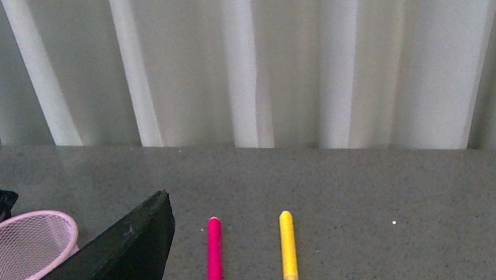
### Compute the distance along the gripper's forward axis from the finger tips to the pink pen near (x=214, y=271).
21.1 cm

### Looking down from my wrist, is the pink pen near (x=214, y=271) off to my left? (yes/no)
yes

